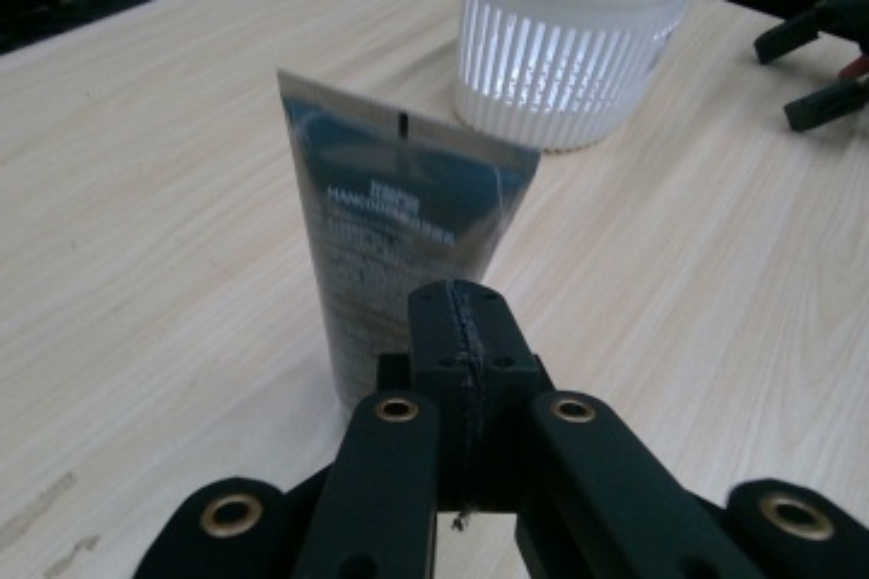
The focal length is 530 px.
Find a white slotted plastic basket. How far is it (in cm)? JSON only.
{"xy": [561, 56], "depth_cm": 28.3}
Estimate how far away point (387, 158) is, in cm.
12.5
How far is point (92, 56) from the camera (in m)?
0.381
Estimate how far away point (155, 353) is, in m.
0.235
